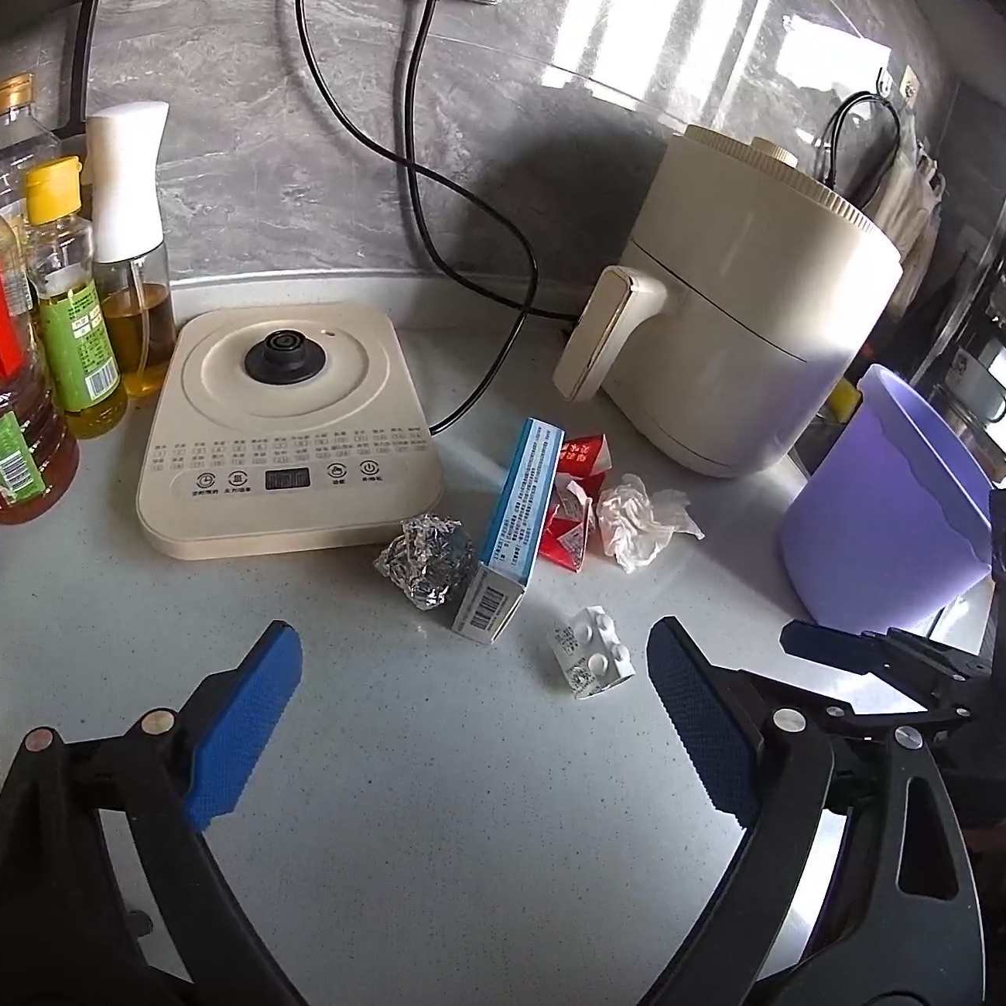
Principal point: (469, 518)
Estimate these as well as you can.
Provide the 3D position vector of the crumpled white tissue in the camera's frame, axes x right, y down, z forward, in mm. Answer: 113, 16, 298
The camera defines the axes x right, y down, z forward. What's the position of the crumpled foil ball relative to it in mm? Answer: -19, 30, 210
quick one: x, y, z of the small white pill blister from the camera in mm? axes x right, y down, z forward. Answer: 60, 76, 219
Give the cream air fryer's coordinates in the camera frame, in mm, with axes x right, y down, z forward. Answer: 183, -125, 264
